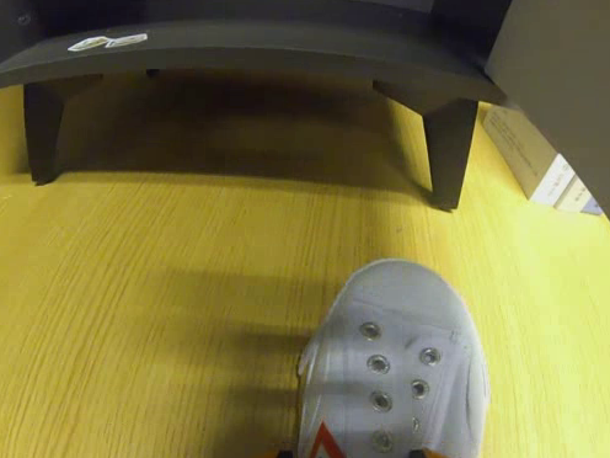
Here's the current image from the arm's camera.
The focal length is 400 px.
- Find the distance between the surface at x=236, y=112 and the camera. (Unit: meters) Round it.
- I'd estimate 0.40 m.
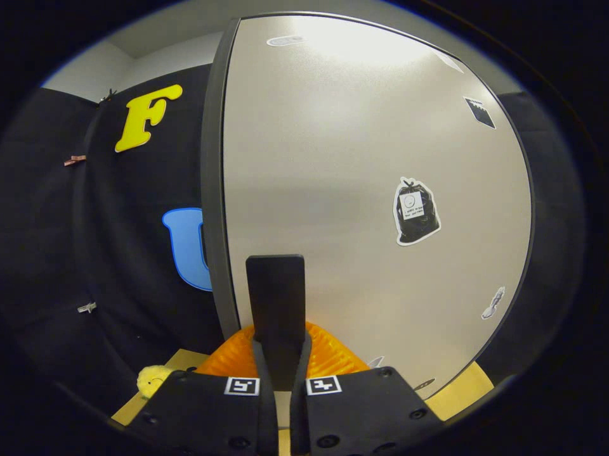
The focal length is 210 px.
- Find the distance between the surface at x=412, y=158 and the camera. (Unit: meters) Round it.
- I'd estimate 0.13 m.
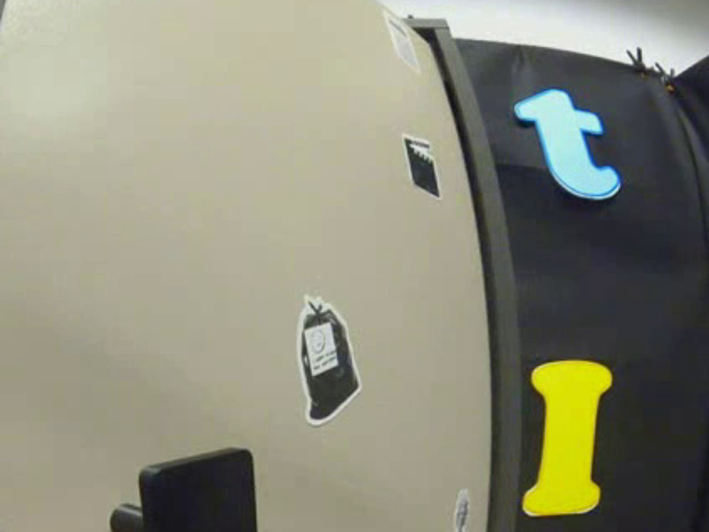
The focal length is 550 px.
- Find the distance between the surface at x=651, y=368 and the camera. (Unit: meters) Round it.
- I'd estimate 0.94 m.
